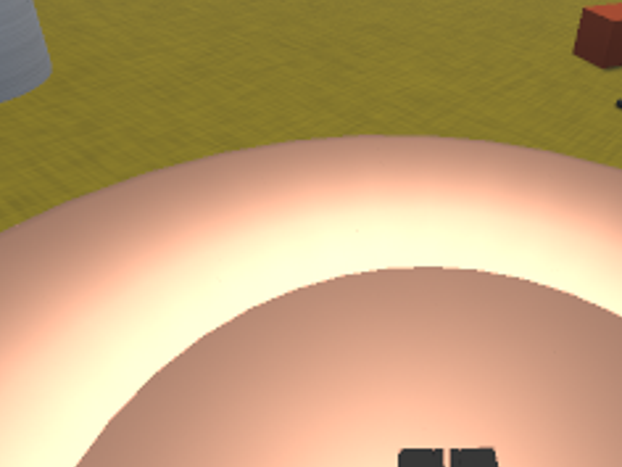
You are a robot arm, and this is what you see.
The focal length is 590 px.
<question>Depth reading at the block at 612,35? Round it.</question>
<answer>29 cm.</answer>
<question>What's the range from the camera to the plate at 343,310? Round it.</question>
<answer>16 cm.</answer>
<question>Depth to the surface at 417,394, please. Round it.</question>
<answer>14 cm.</answer>
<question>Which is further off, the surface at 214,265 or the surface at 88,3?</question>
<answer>The surface at 88,3.</answer>
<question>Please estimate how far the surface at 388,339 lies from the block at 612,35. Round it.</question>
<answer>24 cm.</answer>
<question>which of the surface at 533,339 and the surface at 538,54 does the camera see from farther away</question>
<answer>The surface at 538,54.</answer>
